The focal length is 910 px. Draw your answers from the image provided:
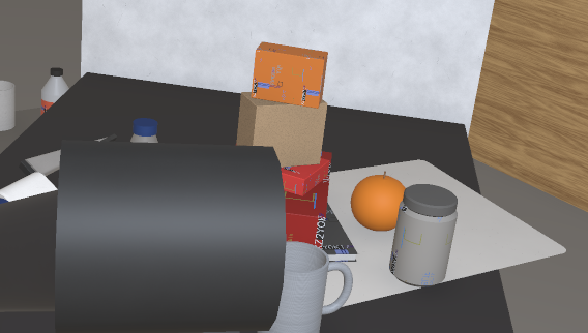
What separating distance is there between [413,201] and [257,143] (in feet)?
0.717

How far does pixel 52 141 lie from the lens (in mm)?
1427

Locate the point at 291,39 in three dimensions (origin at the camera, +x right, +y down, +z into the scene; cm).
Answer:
(-0.5, -23.4, 168.4)

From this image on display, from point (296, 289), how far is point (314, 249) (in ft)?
0.209

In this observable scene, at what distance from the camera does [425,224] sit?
109.0cm

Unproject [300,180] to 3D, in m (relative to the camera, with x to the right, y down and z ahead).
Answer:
(0.009, 0.018, 1.179)

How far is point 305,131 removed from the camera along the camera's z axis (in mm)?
1197

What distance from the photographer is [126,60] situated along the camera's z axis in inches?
68.10

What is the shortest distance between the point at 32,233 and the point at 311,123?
65.2cm

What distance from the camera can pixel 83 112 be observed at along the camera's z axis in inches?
61.16

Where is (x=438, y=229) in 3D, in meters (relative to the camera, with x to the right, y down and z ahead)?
(0.173, 0.075, 1.093)

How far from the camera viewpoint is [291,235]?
1148 millimetres

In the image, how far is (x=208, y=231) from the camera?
0.482 m

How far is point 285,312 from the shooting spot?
963 millimetres

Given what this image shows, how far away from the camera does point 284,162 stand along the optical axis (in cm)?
120.3

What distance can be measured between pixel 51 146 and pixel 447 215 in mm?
642
